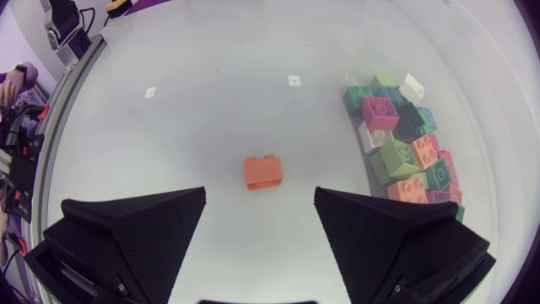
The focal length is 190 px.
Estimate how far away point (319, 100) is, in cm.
22.3
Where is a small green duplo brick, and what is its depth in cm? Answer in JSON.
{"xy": [357, 92], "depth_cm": 18.4}
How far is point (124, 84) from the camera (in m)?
0.24
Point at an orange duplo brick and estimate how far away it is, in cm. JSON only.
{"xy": [263, 172], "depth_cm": 15.3}
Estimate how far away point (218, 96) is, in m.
0.23
